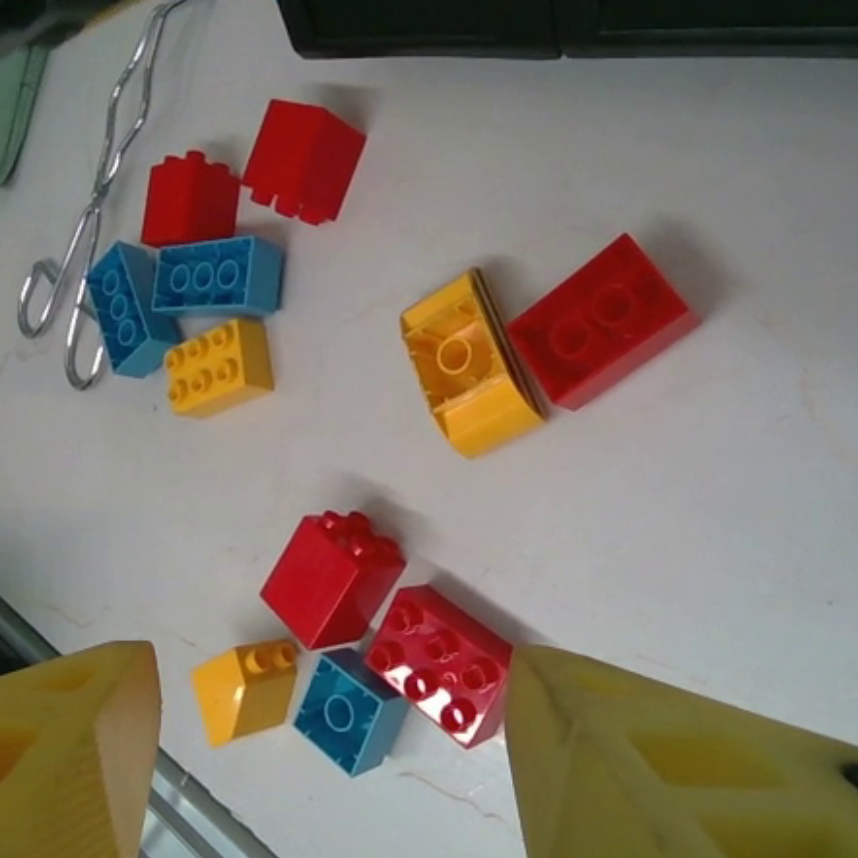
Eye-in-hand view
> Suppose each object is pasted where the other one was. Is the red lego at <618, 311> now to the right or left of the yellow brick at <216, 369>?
left
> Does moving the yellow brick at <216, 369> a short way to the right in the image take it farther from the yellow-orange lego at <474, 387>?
no
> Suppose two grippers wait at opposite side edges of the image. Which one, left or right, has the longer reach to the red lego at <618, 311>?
left
